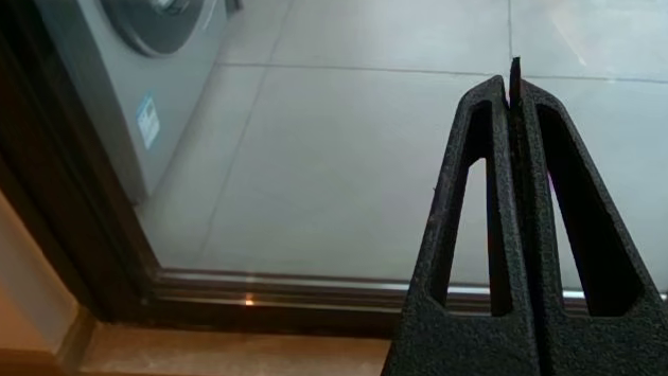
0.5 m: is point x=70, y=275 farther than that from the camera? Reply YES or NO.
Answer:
YES
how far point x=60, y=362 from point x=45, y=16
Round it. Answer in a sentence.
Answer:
The actual distance between point x=60, y=362 and point x=45, y=16 is close to 64 cm.
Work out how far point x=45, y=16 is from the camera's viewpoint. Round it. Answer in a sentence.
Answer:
Measured from the camera, point x=45, y=16 is 81 cm away.
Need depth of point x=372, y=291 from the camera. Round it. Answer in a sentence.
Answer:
The camera sees point x=372, y=291 at a depth of 121 cm.
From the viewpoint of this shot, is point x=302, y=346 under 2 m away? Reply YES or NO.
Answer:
YES
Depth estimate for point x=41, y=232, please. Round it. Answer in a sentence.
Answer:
In this image, the depth of point x=41, y=232 is roughly 107 cm.
